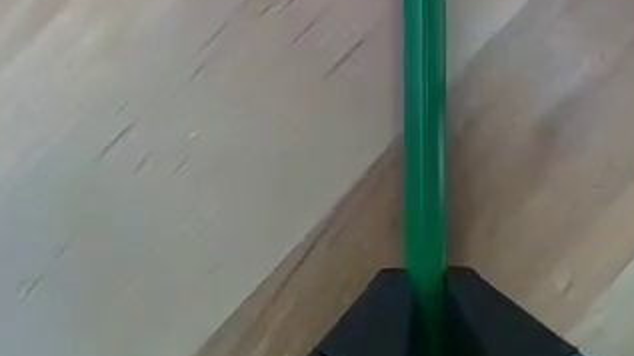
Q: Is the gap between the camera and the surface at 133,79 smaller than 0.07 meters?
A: no
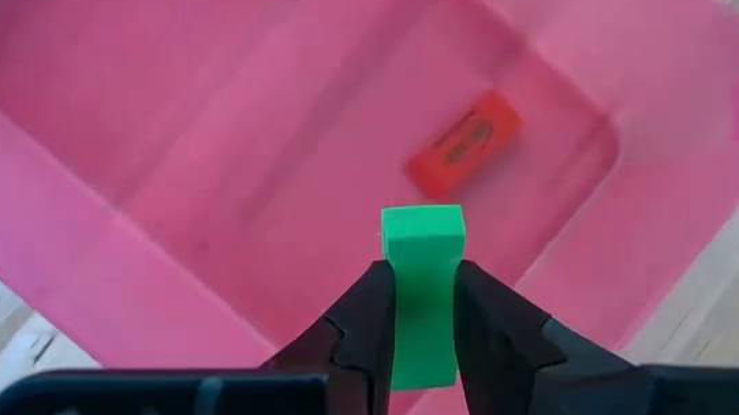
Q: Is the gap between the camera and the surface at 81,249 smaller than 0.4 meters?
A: yes
